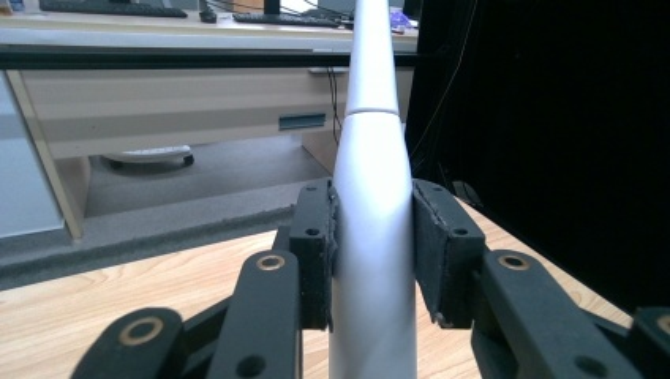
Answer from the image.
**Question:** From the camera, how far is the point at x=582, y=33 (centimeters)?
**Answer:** Estimated at 95 cm.

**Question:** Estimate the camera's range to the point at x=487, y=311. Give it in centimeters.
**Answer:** Roughly 7 cm from the viewpoint.

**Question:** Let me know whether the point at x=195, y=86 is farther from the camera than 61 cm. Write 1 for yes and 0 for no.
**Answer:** 1

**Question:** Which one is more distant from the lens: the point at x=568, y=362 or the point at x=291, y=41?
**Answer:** I'd go with the point at x=291, y=41.

